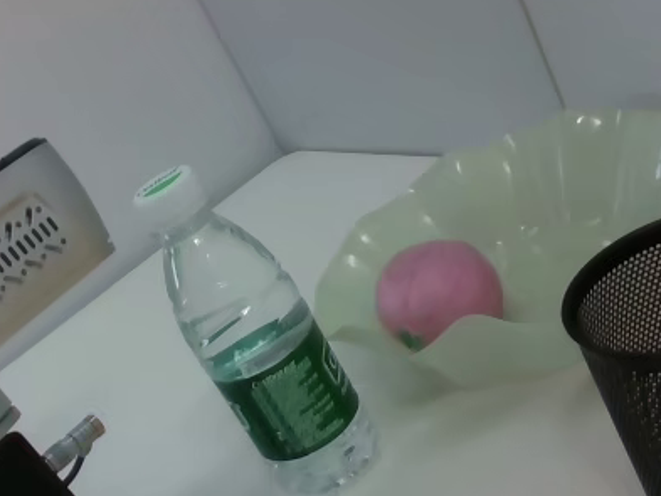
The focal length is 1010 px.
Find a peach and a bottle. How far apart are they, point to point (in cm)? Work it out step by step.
Peach: pixel (439, 293), depth ≈ 53.0 cm
Bottle: pixel (263, 352), depth ≈ 48.4 cm
Gap across the image ≈ 9.8 cm
Depth gap = 53.0 - 48.4 = 4.6 cm
Straight-line distance = sqrt(gap across the image^2 + depth gap^2) = sqrt(9.8^2 + 4.6^2) = 10.8 cm
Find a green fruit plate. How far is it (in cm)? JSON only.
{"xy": [591, 165], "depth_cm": 59.2}
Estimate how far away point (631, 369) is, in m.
0.321
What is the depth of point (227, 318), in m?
0.480
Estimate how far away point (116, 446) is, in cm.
68.6
